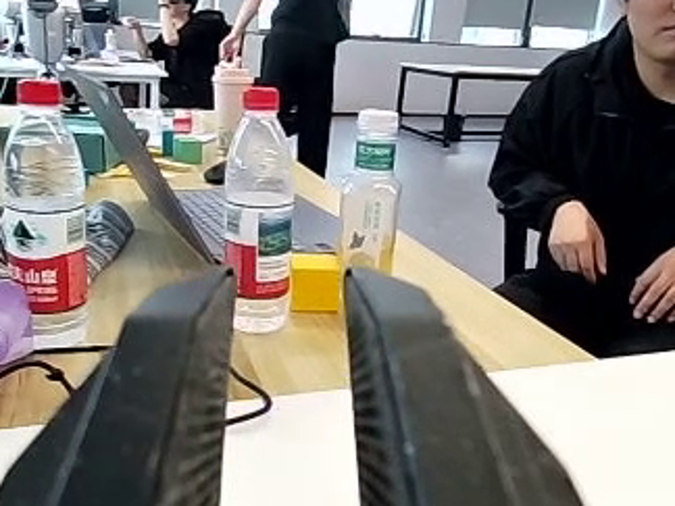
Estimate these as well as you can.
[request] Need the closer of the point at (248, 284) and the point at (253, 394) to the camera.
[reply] the point at (253, 394)
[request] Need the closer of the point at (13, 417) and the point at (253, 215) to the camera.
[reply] the point at (13, 417)
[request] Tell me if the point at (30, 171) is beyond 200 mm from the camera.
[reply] yes
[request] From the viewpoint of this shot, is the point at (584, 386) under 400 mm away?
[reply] no
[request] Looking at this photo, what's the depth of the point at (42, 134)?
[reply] 486 mm
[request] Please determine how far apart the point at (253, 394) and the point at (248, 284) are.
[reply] 118 mm
